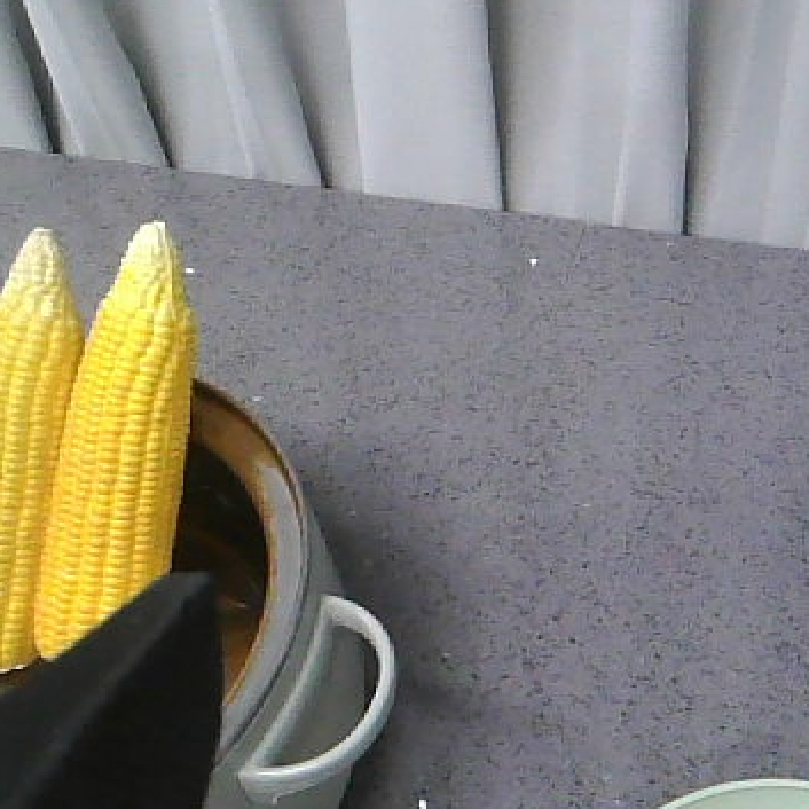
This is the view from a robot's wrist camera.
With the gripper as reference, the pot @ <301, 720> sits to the left.
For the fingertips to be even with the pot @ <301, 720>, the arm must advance 22.0 cm.
